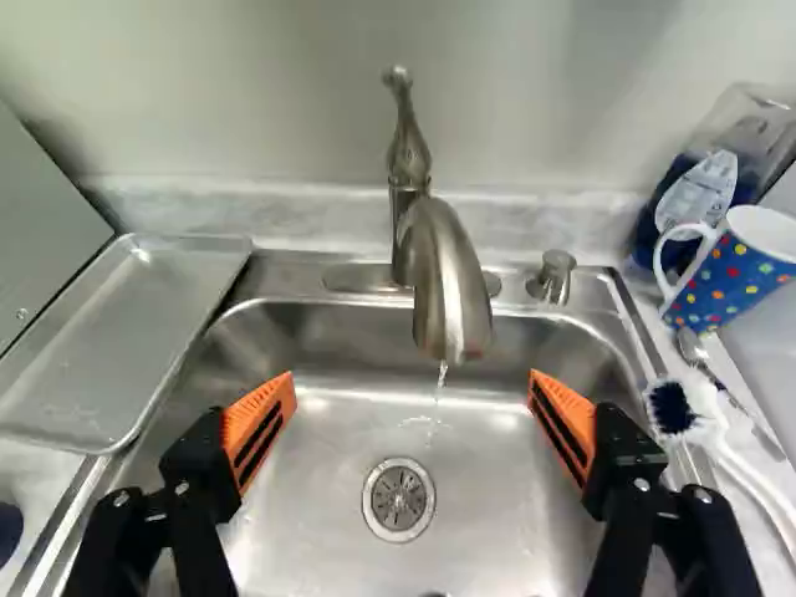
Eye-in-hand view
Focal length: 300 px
Q: Does the drain at (399, 499) fit in 6 inches of space side to side?
A: Yes
Q: Find the distance between the drain at (399, 499) and the spoon at (692, 348). [inches]
A: Around 17.6 inches
